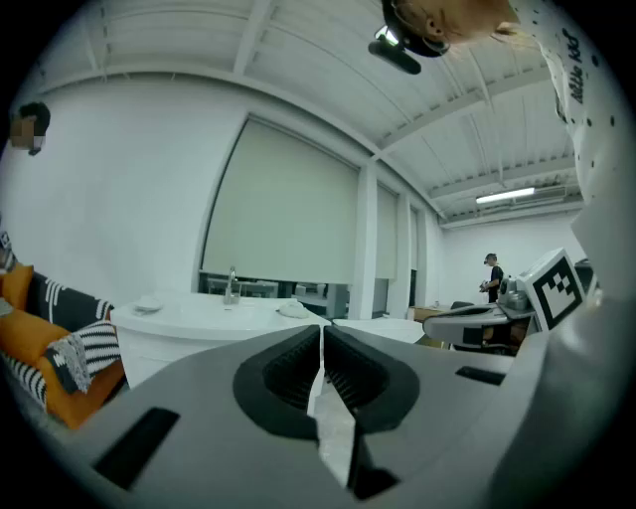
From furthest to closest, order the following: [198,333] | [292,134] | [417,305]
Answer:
1. [417,305]
2. [292,134]
3. [198,333]

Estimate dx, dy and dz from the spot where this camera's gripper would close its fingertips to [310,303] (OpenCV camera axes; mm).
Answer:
(-143, 676, 1994)

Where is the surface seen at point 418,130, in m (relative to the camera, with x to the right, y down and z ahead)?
(1.186, -1.473, 1.306)

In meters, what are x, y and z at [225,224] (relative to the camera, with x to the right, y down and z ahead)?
(-0.758, -0.234, 1.077)

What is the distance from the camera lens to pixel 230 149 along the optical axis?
3.410 ft

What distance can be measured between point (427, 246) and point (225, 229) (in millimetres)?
3476

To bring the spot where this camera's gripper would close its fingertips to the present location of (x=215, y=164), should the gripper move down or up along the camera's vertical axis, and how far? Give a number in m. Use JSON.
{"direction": "up", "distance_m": 0.711}

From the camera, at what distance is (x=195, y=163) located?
0.803m

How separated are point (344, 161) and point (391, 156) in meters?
0.773

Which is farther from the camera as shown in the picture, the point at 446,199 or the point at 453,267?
the point at 453,267

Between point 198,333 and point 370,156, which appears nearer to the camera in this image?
point 198,333

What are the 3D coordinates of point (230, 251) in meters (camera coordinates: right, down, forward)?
(-0.714, -0.018, 1.092)

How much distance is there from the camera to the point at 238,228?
1.137 m

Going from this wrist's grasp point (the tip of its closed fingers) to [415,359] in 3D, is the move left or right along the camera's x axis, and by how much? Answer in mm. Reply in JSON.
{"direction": "right", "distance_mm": 33}

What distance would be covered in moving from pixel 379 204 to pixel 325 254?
1330 mm

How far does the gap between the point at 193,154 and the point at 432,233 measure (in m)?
4.258

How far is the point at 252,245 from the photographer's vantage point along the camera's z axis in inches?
46.91

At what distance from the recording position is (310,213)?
59.40 inches

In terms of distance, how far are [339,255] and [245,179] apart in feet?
3.995

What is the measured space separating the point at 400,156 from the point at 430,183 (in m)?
1.054

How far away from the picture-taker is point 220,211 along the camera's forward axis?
1056 mm

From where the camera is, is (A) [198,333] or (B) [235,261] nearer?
(A) [198,333]

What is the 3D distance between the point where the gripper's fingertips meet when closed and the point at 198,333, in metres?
0.611

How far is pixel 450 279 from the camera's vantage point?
3267 millimetres

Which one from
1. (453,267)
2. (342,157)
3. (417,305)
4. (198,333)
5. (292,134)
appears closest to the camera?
(198,333)

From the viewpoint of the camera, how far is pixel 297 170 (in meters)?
1.450

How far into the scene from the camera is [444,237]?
11.707 feet
